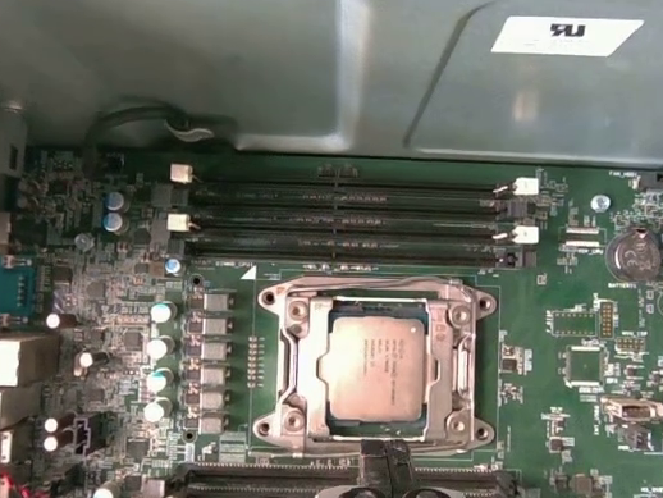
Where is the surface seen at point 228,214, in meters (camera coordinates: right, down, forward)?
(-0.045, -0.015, 0.222)

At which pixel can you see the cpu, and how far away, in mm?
[375,364], 210 mm

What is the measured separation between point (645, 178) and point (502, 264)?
7.9 centimetres

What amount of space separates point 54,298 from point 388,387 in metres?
0.15

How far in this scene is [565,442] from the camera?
215mm

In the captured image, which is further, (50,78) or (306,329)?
(306,329)

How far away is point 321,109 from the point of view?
0.604ft

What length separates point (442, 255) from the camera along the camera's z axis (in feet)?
0.72

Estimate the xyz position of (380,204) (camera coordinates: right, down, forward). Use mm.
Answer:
(22, -20, 222)

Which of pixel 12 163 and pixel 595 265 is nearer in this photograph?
pixel 12 163

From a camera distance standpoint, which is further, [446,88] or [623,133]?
[623,133]

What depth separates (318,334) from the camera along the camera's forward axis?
212mm

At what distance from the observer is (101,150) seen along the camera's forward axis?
228 millimetres

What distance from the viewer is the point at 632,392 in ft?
0.71

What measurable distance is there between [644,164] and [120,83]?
0.21 metres

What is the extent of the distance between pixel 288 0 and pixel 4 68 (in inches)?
3.66

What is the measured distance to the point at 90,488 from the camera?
0.707 ft

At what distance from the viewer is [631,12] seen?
107 millimetres
